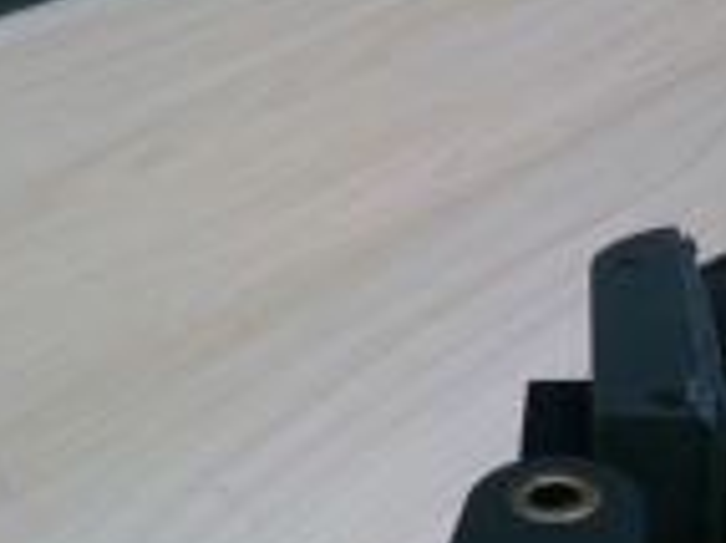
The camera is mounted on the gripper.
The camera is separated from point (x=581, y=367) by 308 mm.
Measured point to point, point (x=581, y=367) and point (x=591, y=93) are 141 mm apart.
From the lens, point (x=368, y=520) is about 277 mm away.
